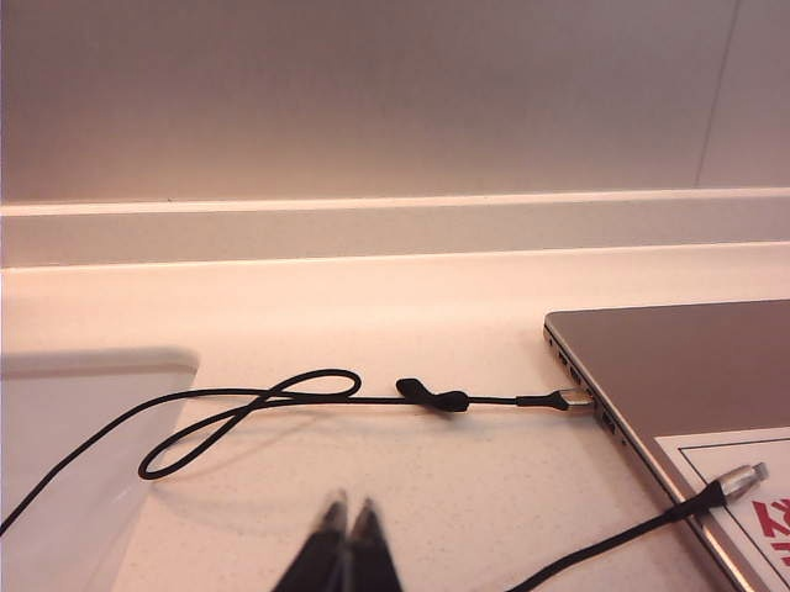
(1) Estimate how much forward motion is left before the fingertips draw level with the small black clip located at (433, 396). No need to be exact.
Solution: Estimated 7 inches.
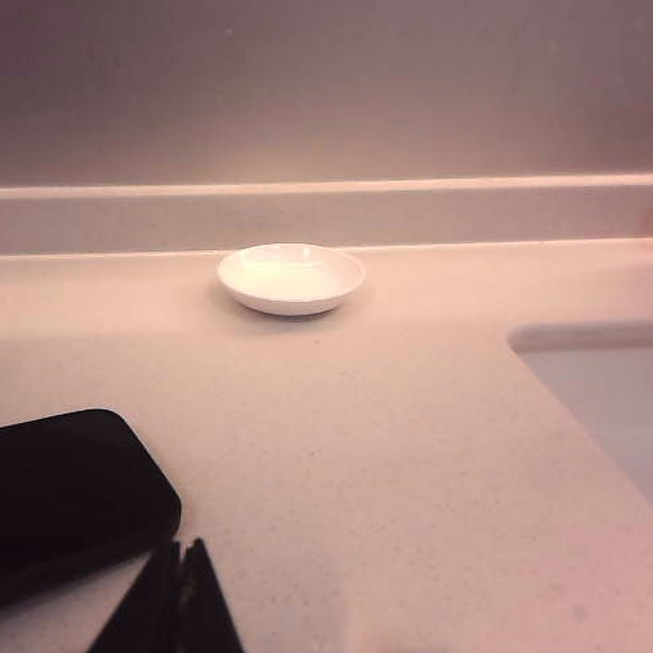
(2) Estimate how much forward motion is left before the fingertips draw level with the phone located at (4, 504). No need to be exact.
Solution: Estimated 4 inches.
